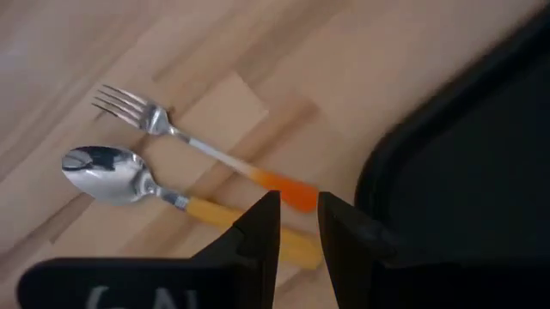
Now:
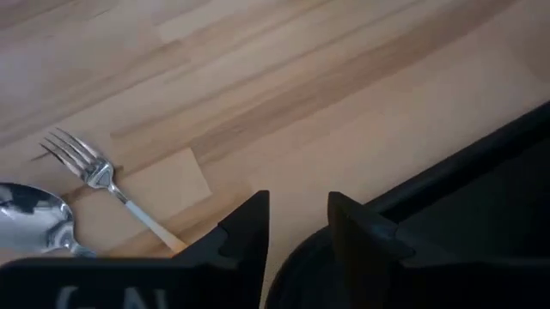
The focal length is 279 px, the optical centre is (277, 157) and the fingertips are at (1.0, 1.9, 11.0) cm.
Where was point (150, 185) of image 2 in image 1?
[207, 119]
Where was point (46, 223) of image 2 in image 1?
[127, 175]
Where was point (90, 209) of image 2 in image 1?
[159, 154]
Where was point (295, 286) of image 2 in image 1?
[380, 184]
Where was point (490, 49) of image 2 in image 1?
out of view
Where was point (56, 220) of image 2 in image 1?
[134, 170]
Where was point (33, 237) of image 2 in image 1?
[122, 189]
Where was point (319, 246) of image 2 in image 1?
[390, 150]
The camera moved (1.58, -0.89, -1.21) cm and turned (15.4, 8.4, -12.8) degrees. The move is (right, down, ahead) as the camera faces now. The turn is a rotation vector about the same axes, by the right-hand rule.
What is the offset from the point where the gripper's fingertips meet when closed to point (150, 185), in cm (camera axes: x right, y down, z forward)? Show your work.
In image 1: (207, 119)
Lens distortion: small
Corrected for the turn = (207, 119) rotated by (-15.4, -8.4, 12.8) degrees = (165, 174)
Disparity in x = 165 − 150 = 15 px
Pixels from centre = 165 − 277 = -112 px
Depth = (focal length × move right − pixels from centre × move ahead) / disparity = (279 × 1.58 − (-112) × (-1.21)) / 15 = (440.82 − 135.52) / 15 = 305.3 / 15 = 20.4 cm
Right of the camera = (x − centre x) × depth / focal length = (150 − 277) × 20.4 / 279 = -9.3 cm
Down from the camera = (y − centre y) × depth / focal length = (185 − 157) × 20.4 / 279 = 2.0 cm
Offset = (right, down, depth) − fingertips = (-9.3, 2.0, 20.4) − (1.0, 1.9, 11.0) = (-10.3, 0.1, 9.4) cm
Would the fingertips close on that exact spot? no
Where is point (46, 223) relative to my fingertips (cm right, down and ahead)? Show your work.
In image 1: (127, 175)
Lens distortion: small
Corrected for the turn = (127, 175) rotated by (-15.4, -8.4, 12.8) degrees = (52, 214)
Disparity in y = 214 − 223 = -9 px, too small to triangulate
Depth by eye ≈ 18.4 cm
Right of the camera ≈ -15.4 cm
Down from the camera ≈ 4.4 cm
Offset = (right, down, depth) − fingertips = (-15.4, 4.4, 18.4) − (1.0, 1.9, 11.0) = (-16.4, 2.5, 7.4) cm
Would the fingertips close on that exact spot? no
